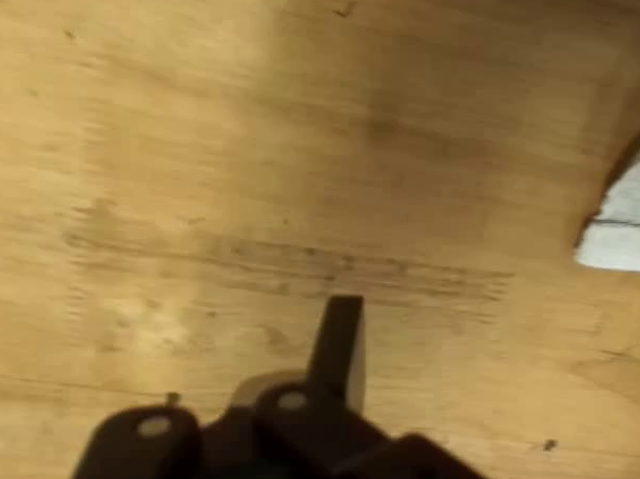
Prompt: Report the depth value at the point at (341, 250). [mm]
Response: 241

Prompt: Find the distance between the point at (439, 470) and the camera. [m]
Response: 0.092

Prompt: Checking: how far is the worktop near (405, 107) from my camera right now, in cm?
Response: 21.6

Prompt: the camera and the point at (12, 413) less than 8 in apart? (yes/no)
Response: No

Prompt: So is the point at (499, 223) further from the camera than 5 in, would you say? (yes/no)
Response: Yes

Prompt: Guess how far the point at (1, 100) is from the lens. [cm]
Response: 21.9

